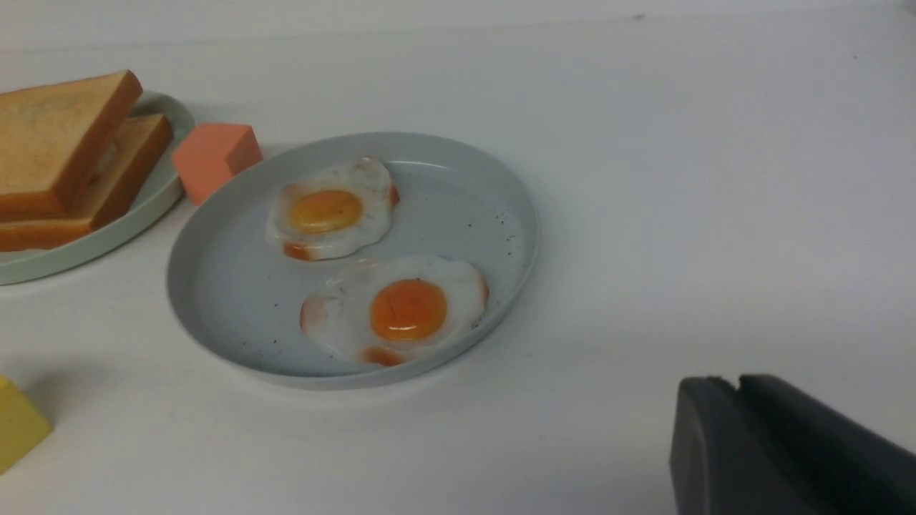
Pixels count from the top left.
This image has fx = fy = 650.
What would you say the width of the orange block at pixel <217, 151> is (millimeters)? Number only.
49
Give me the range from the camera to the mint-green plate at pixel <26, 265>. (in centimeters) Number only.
33.6
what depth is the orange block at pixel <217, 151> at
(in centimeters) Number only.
37.0
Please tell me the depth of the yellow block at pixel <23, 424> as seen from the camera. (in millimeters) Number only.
269
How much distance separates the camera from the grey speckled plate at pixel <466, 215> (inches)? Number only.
14.5
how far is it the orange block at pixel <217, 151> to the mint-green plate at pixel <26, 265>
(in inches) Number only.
4.4
